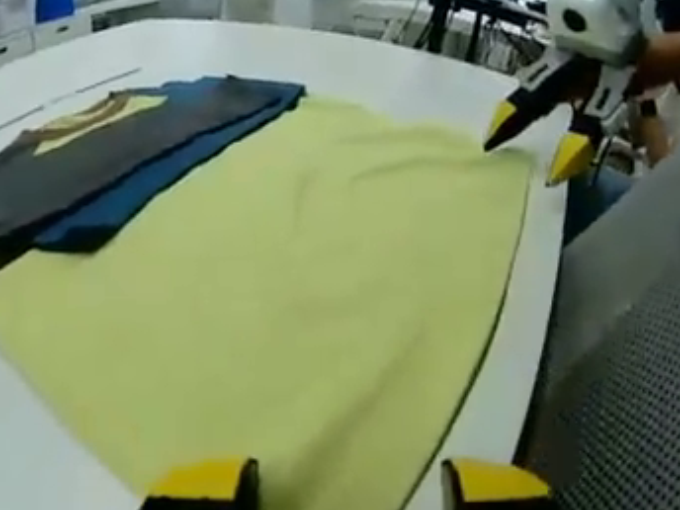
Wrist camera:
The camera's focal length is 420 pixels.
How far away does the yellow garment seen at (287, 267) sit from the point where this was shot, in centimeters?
20.7 centimeters

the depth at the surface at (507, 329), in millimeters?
188 millimeters

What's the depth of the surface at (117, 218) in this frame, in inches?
8.9 inches

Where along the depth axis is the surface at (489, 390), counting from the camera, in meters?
0.160 meters

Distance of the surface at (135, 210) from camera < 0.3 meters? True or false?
true

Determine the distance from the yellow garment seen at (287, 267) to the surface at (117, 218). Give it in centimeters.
11.3 centimeters

